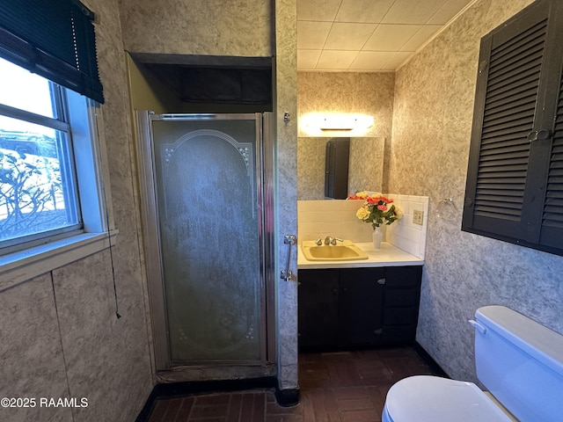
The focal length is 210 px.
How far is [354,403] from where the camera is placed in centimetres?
142

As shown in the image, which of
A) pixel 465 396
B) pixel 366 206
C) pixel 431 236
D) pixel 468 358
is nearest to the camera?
pixel 465 396

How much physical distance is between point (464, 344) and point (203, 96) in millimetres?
2769

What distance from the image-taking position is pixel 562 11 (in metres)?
0.86

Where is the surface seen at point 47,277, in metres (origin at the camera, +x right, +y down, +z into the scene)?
(-0.87, 0.25, 0.79)

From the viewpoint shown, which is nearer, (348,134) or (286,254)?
(286,254)

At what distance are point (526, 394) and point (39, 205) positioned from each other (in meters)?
2.10

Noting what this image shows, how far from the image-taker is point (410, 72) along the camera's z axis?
1864 millimetres

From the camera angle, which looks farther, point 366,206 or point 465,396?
point 366,206

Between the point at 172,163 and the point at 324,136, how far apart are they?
1.39m

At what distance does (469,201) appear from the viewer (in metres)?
1.30

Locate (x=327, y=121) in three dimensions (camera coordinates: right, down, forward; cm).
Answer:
(45, -87, 208)

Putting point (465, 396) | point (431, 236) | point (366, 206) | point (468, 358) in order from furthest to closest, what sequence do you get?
point (366, 206)
point (431, 236)
point (468, 358)
point (465, 396)

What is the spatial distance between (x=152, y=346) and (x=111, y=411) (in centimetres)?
39

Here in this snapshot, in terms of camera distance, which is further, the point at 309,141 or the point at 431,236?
the point at 309,141

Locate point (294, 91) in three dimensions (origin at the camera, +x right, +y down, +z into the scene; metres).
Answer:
(0.07, -0.68, 1.21)

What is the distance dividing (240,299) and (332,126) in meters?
1.75

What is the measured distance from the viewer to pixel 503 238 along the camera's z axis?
3.65ft

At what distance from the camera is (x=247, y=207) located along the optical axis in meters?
1.39

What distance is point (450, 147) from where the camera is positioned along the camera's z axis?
1465mm

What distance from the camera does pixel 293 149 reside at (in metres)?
1.25

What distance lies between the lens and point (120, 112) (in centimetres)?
118

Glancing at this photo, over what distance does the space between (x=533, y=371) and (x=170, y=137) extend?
82.0 inches
